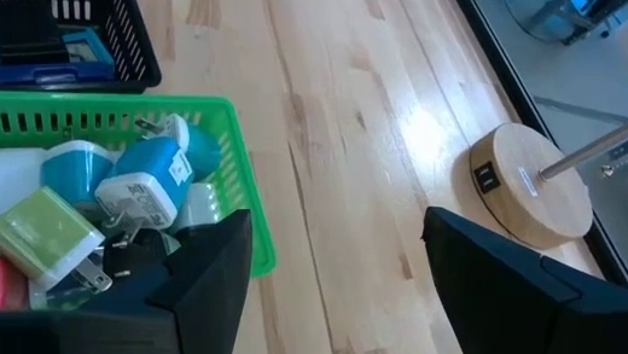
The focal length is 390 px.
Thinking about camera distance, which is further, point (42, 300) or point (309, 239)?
point (309, 239)

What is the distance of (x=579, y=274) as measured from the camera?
0.069 m

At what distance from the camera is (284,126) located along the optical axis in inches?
13.14

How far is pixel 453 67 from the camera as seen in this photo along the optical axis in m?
0.517

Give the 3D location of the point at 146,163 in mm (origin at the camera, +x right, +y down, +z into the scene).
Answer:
(-82, -7, 191)

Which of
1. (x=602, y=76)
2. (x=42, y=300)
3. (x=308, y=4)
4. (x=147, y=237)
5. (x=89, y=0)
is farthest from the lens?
(x=602, y=76)

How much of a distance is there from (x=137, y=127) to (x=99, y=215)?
0.060m

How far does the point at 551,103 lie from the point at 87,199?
3.062m

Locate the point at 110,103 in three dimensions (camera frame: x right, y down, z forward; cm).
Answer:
(-11.1, -4.0, 21.1)

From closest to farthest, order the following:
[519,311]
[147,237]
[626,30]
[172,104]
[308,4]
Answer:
1. [519,311]
2. [147,237]
3. [172,104]
4. [626,30]
5. [308,4]

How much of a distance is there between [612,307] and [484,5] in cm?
346.2

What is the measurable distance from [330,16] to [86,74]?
0.950ft

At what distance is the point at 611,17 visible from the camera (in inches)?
121.99

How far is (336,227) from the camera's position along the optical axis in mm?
309

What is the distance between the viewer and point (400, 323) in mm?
293

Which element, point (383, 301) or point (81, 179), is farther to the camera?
point (383, 301)

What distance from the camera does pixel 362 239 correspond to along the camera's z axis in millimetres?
314

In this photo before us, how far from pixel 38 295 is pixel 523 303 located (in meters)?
0.183

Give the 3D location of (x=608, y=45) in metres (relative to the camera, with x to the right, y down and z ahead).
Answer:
(2.917, -1.305, 3.852)

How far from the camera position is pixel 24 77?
214 mm

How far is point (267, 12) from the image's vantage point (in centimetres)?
39.5

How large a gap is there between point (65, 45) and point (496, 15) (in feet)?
11.111

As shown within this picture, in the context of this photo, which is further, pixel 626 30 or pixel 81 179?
pixel 626 30
